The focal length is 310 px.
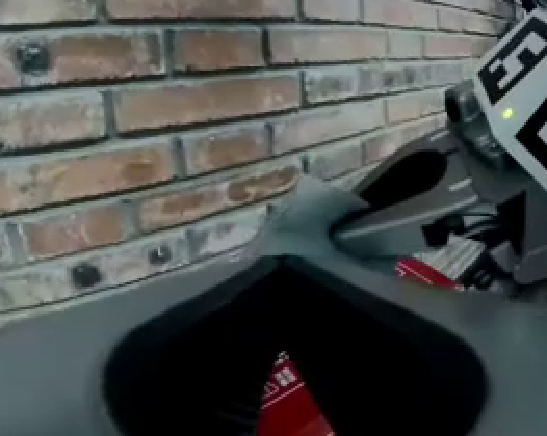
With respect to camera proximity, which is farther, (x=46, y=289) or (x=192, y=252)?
(x=192, y=252)

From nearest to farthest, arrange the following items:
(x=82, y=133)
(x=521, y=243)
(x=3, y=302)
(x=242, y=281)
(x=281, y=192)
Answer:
(x=242, y=281) < (x=521, y=243) < (x=82, y=133) < (x=3, y=302) < (x=281, y=192)

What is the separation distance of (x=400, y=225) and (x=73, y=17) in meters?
0.324

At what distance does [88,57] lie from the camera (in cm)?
24.5

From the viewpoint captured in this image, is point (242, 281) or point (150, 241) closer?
point (242, 281)

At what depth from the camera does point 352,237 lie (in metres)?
0.212

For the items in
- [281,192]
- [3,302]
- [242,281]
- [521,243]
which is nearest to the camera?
[242,281]

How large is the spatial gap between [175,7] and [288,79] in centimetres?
17.0

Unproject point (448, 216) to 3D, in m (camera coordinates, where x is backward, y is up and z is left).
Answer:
(-0.173, -0.004, -0.100)

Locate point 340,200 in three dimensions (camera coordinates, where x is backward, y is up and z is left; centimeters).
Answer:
(-21.3, 1.1, -4.5)

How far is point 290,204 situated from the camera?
0.211 meters

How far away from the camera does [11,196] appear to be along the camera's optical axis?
0.865 feet

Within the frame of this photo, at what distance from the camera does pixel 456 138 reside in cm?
19.3

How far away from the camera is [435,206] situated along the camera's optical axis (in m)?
0.175

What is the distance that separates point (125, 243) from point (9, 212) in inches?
5.09

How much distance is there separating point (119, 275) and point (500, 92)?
40.1 cm

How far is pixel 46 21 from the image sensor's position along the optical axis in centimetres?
20.9

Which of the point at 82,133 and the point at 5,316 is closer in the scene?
the point at 82,133

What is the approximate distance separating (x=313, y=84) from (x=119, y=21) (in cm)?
26.1

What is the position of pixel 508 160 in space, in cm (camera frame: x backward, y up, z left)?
(-15.3, 2.4, -13.2)

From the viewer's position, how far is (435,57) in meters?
0.537

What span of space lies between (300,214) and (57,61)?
0.260 meters

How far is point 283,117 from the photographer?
15.64 inches
